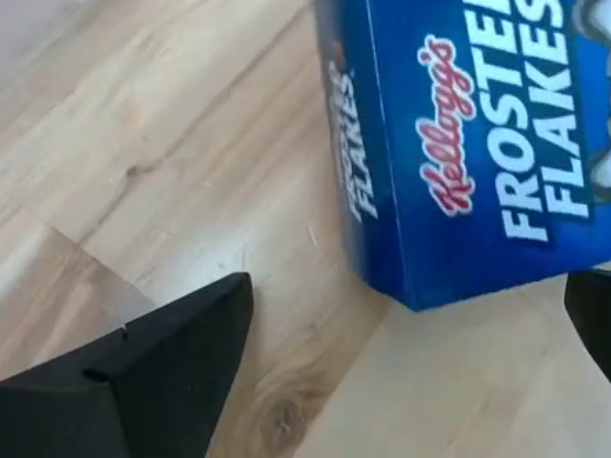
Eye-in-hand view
Operator: Looking at the image, is the box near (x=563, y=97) situated on the gripper's left or right?
Robot: right
Operator: At what distance from the camera does the box appear (m)?
Robot: 0.090
